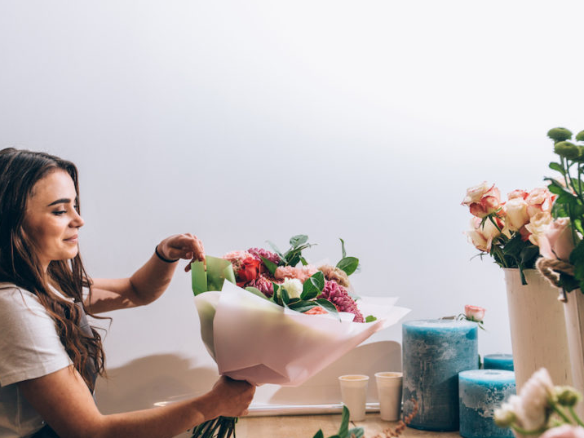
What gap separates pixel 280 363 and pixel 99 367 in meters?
0.54

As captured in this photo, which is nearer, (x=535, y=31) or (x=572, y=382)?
(x=572, y=382)

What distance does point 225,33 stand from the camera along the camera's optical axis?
1.79 metres

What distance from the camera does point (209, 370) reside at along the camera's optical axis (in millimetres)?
1751

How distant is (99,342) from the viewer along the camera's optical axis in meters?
1.45

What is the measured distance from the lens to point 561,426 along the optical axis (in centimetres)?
40

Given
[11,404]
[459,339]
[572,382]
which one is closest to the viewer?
[572,382]

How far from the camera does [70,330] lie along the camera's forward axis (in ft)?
4.25

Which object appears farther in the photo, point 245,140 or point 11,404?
point 245,140

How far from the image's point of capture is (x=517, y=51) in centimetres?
182

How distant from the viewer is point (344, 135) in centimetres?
180

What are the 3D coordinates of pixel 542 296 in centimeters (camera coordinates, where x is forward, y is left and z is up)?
(108, -44, -14)

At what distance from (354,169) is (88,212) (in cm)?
77

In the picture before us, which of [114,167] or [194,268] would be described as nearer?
[194,268]

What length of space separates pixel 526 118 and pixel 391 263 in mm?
587

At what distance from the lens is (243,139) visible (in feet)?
5.86

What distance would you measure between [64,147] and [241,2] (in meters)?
0.65

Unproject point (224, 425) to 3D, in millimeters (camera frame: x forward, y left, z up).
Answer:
(1427, 155, -476)

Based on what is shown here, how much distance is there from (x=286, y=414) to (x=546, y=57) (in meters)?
1.29

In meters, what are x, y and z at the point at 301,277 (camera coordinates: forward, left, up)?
(1.28, -0.02, -0.12)

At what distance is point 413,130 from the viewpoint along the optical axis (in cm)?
181

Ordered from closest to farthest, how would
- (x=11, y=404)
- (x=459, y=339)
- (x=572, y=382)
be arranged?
(x=572, y=382) → (x=11, y=404) → (x=459, y=339)

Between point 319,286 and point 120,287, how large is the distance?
26.7 inches
